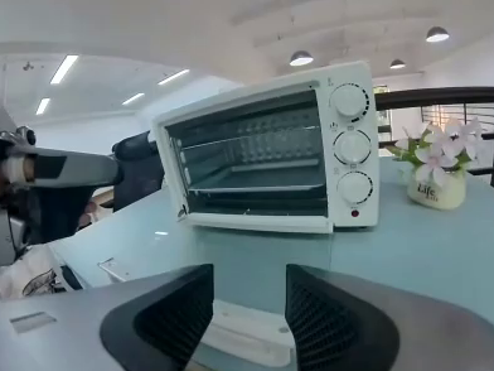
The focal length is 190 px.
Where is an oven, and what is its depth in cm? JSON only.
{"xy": [270, 150], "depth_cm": 57.0}
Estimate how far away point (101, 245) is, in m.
0.413
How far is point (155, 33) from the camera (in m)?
2.286
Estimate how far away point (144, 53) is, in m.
2.213
